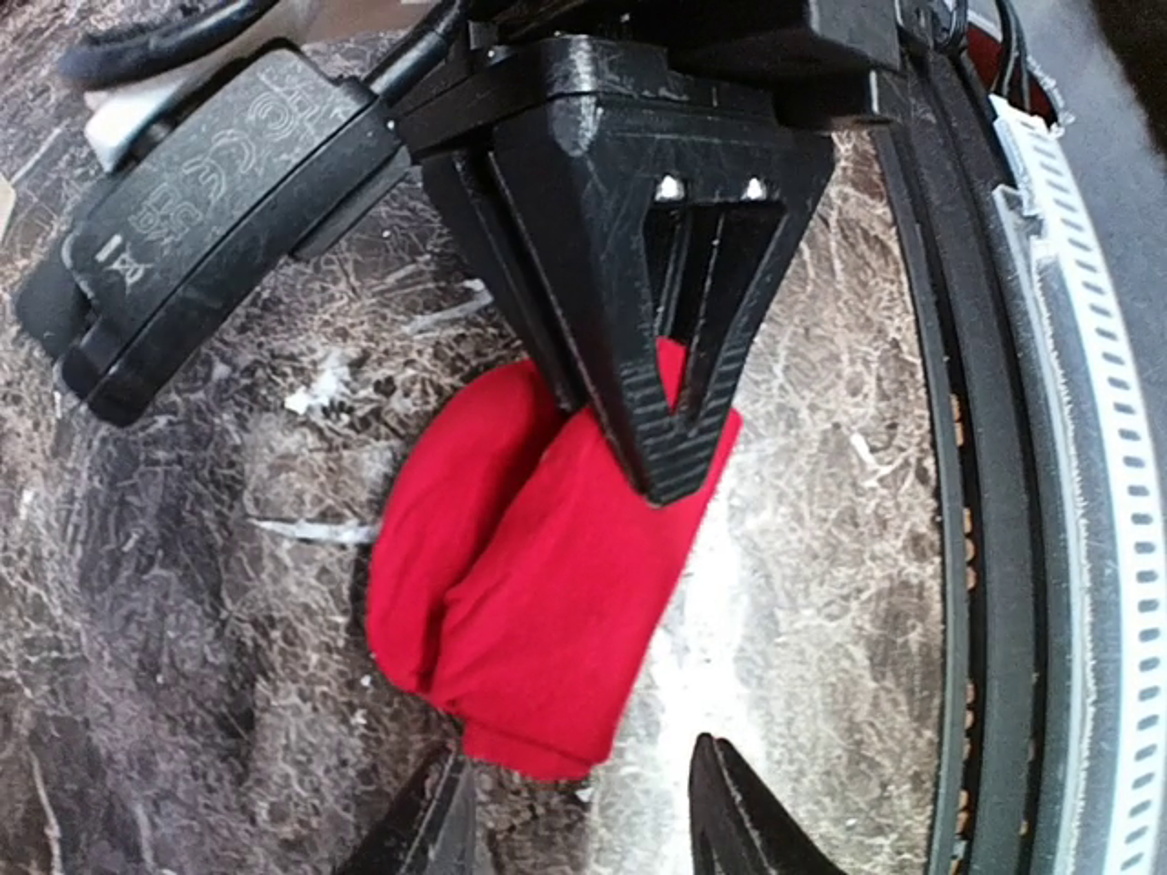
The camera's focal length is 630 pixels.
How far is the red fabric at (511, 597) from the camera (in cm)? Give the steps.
Physical size ~ 6.2 cm
Edge pixels: (463, 718), (586, 410)
Apparent size = sqrt((586 - 463)**2 + (718 - 410)**2) = 332 px
Depth = focal length * physical size / apparent size = 630 * 6.2 / 332 = 11.8 cm
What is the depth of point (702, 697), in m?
0.136
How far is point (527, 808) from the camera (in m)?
0.124
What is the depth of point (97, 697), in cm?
11.6
